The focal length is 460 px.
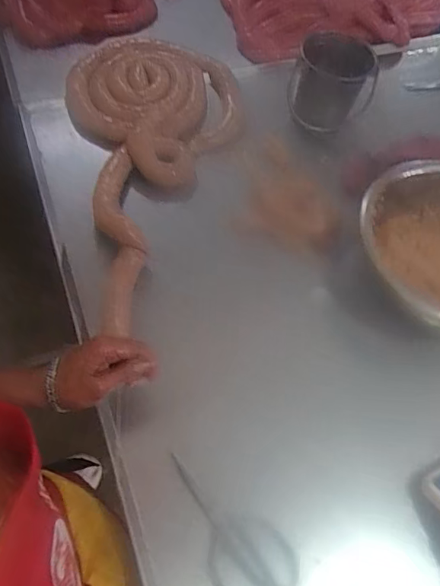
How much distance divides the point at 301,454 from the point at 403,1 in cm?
103.5

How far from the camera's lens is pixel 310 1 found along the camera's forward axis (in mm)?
1020

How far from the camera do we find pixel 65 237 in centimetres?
72.7

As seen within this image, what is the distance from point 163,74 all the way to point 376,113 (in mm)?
497

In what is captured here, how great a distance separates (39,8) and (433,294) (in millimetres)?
931

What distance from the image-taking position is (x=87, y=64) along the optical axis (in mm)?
877

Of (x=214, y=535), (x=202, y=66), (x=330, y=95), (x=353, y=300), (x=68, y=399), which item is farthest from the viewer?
(x=202, y=66)

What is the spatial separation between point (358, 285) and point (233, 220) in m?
0.22

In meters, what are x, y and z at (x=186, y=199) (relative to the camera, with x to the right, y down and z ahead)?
(-0.056, -0.155, 0.765)

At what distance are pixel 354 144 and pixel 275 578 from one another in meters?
0.74

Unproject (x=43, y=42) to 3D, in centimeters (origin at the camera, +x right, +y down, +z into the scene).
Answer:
(-35.5, -50.4, 93.3)

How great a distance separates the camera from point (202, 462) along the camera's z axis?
23.45 inches

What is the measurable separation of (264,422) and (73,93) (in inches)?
26.44

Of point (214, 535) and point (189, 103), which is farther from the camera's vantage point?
point (189, 103)

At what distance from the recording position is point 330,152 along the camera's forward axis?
883 mm

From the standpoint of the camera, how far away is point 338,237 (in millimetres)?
728

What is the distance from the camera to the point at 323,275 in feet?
2.36

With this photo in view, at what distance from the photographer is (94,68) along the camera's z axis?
869 mm

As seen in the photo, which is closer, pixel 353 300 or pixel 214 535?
pixel 214 535

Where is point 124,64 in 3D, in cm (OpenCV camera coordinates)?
(-18.3, -43.7, 88.5)

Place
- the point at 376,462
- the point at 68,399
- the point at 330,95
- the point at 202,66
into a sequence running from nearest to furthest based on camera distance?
the point at 68,399 < the point at 376,462 < the point at 330,95 < the point at 202,66

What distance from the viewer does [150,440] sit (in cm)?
59.4

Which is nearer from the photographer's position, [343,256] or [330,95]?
[343,256]
